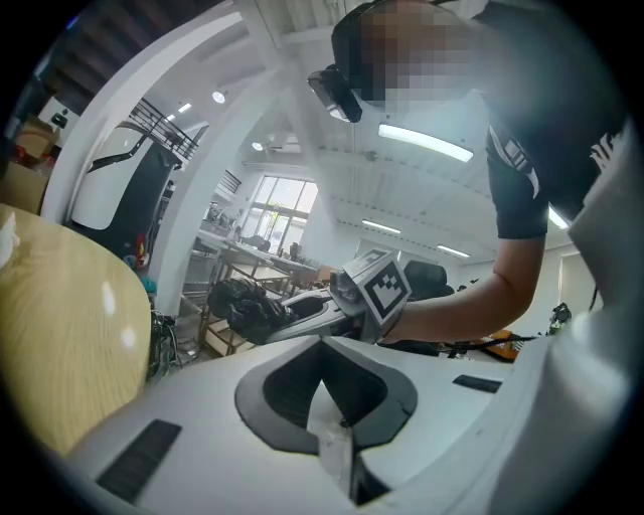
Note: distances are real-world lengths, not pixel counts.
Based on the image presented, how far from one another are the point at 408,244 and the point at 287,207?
15.896ft

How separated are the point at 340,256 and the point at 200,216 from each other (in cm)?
478.7

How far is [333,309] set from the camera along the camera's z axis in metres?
0.181

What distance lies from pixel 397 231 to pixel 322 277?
2.921 metres

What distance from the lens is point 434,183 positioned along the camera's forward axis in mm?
2231

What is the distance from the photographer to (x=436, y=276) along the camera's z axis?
1065 millimetres

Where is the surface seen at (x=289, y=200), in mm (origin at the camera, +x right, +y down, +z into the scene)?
(-1303, -2295, 5731)

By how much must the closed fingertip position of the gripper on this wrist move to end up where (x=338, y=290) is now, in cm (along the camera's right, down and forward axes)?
(1.4, -1.0, 9.5)

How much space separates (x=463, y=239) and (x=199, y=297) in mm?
5892

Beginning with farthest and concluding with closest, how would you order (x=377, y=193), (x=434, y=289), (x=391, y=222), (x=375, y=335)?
1. (x=391, y=222)
2. (x=377, y=193)
3. (x=434, y=289)
4. (x=375, y=335)

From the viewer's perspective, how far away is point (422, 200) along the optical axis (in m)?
2.848

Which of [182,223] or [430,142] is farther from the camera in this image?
[430,142]

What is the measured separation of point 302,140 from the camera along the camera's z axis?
2.037 metres

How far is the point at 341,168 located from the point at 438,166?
177.9 centimetres

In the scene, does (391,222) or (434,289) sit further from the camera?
(391,222)

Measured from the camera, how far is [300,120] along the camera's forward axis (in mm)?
1636

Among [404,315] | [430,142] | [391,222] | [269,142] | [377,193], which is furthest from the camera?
[269,142]

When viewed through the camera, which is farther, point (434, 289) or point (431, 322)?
point (434, 289)

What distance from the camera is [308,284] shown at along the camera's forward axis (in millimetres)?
3627

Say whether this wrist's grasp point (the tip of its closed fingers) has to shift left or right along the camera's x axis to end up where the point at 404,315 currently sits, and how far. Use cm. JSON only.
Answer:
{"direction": "right", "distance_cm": 10.9}

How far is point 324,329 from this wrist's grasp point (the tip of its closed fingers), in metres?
0.053

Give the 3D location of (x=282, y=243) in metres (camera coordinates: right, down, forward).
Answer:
(-1.523, -0.558, 5.672)

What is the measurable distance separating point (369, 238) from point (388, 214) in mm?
1436

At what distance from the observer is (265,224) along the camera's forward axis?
230.86 inches

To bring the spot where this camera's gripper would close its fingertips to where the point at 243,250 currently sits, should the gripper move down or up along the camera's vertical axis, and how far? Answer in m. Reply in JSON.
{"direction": "up", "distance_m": 0.098}

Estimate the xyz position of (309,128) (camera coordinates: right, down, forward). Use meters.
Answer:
(-0.194, -1.976, 1.884)

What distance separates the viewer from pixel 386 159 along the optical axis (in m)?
2.186
